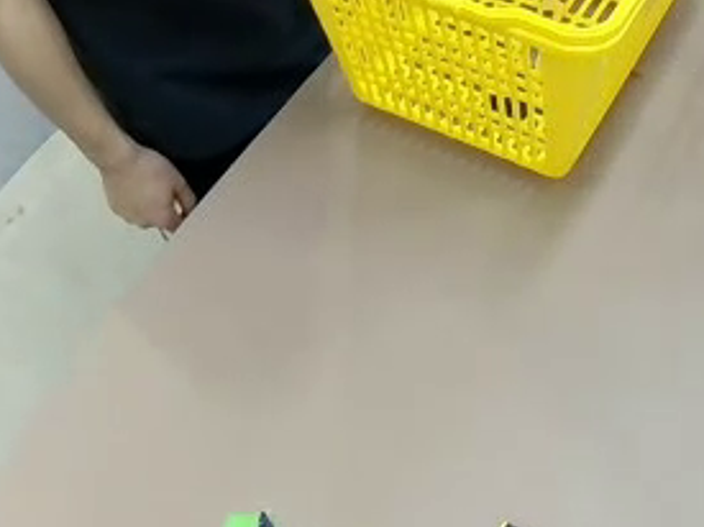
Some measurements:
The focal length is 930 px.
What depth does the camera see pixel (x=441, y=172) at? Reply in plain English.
Roughly 0.70 metres.
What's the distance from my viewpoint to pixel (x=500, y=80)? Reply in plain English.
Pixel (x=500, y=80) sits about 0.59 metres away.
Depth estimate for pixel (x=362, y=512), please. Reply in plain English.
That's 0.57 metres.
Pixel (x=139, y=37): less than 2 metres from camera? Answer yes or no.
yes
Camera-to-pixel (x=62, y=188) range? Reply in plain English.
Estimated at 1.90 metres.
